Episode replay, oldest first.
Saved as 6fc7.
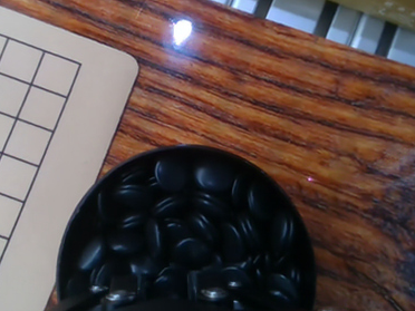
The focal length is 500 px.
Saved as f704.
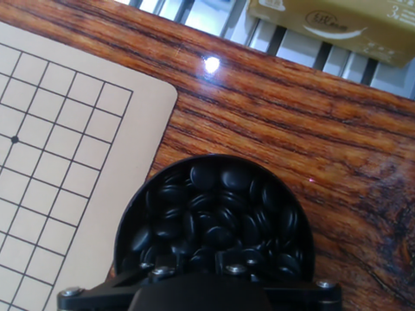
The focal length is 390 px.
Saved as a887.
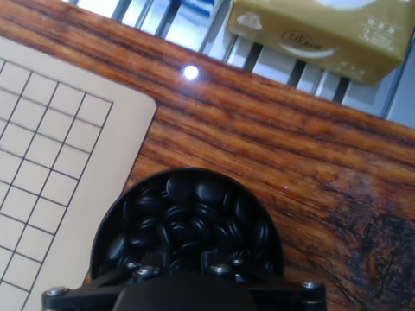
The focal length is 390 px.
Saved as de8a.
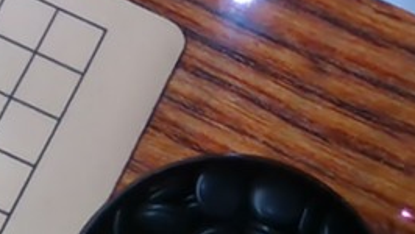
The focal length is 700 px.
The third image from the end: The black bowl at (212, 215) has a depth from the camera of 26.0cm.
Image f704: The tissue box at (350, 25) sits 28.4cm from the camera.
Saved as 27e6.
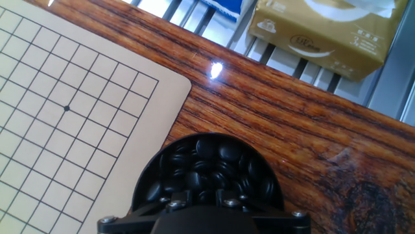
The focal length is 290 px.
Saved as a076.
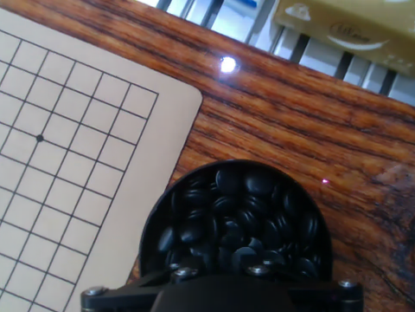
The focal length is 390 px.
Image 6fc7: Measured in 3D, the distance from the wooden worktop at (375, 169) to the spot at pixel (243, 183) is 9.7cm.
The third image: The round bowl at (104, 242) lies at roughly 26.1cm from the camera.
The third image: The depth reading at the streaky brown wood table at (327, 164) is 32.4cm.
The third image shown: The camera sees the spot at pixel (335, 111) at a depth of 33.0cm.
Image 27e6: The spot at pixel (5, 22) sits 32.1cm from the camera.
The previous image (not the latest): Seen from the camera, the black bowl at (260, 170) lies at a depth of 25.6cm.
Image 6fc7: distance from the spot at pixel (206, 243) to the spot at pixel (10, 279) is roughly 11.9cm
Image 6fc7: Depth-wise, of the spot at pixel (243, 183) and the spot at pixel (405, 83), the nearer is the spot at pixel (243, 183).
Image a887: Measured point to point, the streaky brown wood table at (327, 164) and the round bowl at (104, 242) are 18.6cm apart.
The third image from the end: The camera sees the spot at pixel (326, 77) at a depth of 31.6cm.
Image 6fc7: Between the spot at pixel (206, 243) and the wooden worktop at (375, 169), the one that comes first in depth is the spot at pixel (206, 243).
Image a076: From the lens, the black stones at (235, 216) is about 26.7cm away.
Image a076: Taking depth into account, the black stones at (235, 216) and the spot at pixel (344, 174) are 10.4cm apart.
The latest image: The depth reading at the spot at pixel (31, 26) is 32.5cm.
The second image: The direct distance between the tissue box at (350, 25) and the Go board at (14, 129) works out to 26.6cm.
